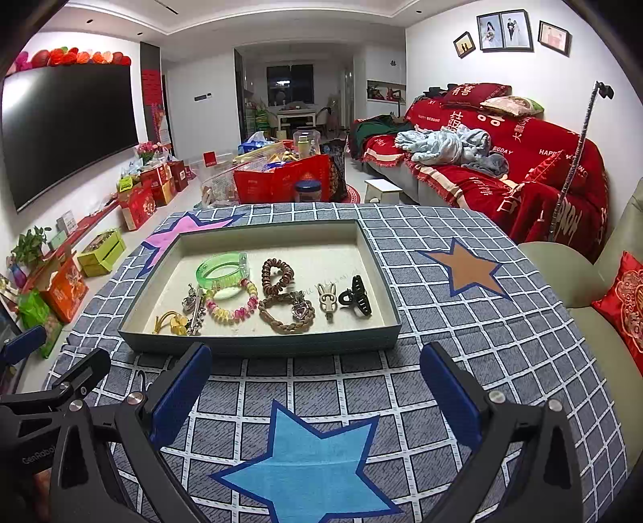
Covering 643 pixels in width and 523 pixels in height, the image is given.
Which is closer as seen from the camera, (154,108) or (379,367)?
(379,367)

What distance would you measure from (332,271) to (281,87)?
5.991 metres

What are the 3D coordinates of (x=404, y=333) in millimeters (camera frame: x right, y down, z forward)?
(92, 60, 238)

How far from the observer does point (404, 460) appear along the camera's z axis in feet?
0.457

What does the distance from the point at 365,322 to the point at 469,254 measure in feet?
0.795

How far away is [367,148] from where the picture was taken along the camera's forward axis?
7.368 ft

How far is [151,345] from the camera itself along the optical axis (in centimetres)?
20.5

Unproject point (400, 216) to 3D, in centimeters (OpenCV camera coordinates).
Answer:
(17.0, -11.6, 46.1)

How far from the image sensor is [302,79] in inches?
170.39

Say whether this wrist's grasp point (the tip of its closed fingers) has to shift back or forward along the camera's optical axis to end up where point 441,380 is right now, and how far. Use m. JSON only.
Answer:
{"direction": "back", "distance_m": 0.047}

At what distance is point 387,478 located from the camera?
0.129 metres

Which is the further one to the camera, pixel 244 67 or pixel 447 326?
pixel 244 67

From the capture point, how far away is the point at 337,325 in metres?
0.249

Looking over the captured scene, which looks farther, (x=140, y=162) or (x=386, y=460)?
(x=140, y=162)

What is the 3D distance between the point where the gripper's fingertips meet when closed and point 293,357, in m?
0.101

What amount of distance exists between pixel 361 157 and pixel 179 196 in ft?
6.788

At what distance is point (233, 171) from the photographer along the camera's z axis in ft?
2.571

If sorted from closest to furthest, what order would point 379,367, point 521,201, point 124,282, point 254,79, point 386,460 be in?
point 386,460, point 379,367, point 124,282, point 521,201, point 254,79

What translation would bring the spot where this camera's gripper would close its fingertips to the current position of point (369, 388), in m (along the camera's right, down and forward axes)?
(0.046, 0.061, 0.065)

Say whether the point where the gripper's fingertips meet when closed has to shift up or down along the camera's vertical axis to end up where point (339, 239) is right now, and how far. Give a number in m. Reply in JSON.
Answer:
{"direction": "up", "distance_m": 0.090}

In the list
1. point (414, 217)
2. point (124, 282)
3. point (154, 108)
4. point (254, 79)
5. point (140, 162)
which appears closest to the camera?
point (124, 282)

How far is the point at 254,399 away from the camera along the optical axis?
0.188m

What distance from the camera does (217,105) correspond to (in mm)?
3568

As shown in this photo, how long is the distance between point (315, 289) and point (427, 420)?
189mm

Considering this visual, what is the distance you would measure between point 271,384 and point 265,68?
6233 mm

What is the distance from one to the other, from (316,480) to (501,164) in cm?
176.0

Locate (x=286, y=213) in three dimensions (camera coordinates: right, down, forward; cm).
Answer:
(-5.7, -12.2, 47.9)
